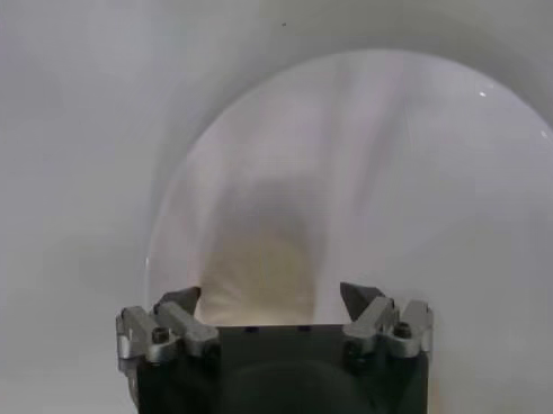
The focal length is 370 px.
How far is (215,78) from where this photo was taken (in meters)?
0.265

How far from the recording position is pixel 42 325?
0.829ft

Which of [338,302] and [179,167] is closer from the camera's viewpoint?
[179,167]

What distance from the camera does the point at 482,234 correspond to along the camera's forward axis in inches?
10.87

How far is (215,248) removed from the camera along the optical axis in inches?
10.09

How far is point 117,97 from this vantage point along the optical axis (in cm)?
25.9

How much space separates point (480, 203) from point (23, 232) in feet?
1.077

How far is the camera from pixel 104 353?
0.842 ft

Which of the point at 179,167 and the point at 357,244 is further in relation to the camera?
the point at 357,244

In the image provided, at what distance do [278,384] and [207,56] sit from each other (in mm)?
223

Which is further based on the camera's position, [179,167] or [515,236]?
[515,236]

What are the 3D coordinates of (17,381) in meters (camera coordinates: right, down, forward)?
(-0.184, 0.124, 0.251)

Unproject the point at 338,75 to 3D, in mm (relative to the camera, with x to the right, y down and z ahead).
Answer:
(41, -87, 249)

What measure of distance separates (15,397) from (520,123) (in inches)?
15.80

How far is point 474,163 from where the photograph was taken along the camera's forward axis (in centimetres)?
27.1

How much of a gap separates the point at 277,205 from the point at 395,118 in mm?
102

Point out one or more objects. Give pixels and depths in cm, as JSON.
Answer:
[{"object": "bun", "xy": [261, 270], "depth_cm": 26.3}]

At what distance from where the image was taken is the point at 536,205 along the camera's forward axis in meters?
0.270
